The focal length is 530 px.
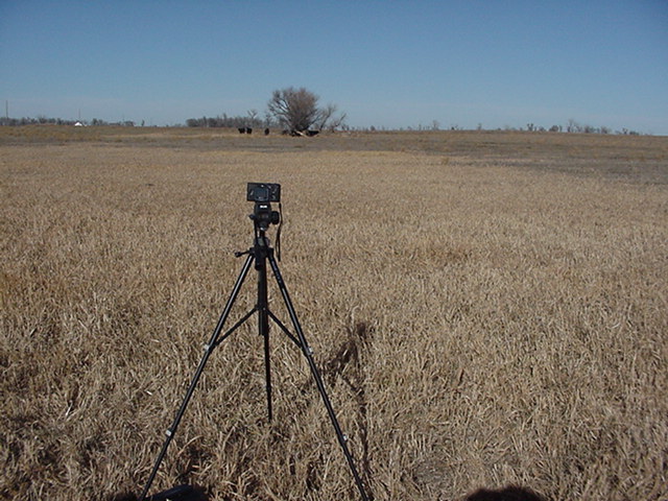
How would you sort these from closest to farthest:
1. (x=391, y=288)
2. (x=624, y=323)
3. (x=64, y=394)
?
(x=64, y=394) → (x=624, y=323) → (x=391, y=288)

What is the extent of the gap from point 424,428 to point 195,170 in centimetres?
2113

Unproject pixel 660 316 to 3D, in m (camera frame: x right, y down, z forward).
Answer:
(3.03, 0.62, 4.91)

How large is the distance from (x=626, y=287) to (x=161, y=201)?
10.3m

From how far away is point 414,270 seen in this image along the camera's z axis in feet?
21.7

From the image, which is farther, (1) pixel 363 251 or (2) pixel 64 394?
(1) pixel 363 251

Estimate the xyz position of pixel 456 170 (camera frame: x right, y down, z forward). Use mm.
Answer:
(5894, -3838, 25391)

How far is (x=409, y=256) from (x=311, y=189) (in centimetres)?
933

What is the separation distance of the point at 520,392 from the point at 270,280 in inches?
112

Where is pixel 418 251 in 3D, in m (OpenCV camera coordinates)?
(1.22, 0.01, 7.67)

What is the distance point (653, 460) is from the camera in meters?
2.84

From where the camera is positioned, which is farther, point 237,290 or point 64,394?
point 64,394

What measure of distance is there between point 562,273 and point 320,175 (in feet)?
50.3

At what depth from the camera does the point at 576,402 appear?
3.36 metres

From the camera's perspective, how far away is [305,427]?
10.2 ft

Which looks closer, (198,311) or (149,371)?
(149,371)

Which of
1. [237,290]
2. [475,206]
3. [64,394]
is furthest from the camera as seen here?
[475,206]

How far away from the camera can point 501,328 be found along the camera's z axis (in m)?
4.58

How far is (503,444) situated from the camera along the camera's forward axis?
10.1 feet

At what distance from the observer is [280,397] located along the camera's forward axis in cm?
341

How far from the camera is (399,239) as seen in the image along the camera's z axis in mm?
8562

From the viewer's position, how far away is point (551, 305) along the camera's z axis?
5199 millimetres

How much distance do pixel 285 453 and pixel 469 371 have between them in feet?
4.92
